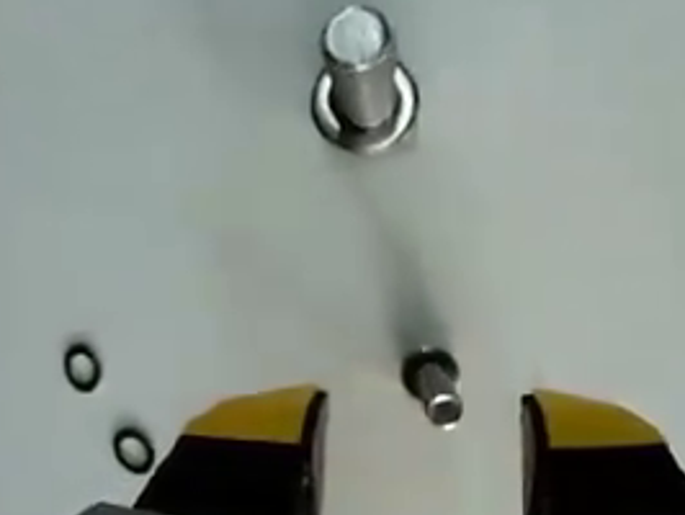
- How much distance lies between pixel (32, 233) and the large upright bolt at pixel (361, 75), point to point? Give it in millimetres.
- Approximately 157 mm.
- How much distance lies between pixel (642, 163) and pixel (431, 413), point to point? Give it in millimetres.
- Approximately 124 mm.
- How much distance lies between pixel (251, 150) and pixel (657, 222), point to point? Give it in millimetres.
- Approximately 152 mm.
